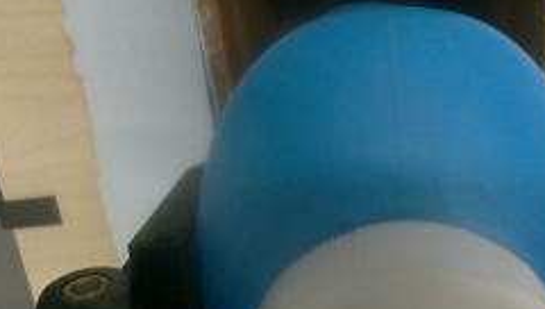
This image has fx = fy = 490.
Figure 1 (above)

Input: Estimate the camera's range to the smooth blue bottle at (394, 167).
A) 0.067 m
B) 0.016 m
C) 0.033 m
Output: A)
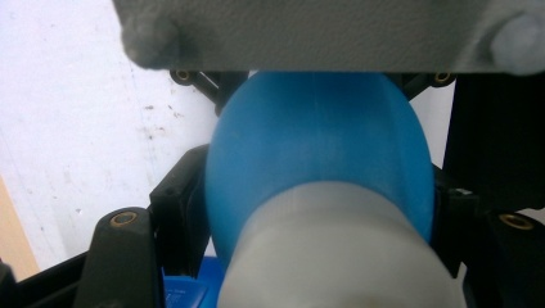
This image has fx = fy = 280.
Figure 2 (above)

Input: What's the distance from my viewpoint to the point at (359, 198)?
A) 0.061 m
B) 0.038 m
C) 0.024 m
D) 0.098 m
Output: A)
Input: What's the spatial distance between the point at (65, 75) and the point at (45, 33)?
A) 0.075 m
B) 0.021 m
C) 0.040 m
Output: C)
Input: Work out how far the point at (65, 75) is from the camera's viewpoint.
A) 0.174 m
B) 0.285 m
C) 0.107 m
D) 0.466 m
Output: B)
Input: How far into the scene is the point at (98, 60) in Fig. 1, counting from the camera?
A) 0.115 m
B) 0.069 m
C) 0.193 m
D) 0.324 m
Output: D)
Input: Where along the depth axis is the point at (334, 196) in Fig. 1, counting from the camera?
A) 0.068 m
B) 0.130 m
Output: A)
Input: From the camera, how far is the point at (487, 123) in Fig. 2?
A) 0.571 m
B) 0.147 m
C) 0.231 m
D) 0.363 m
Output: D)
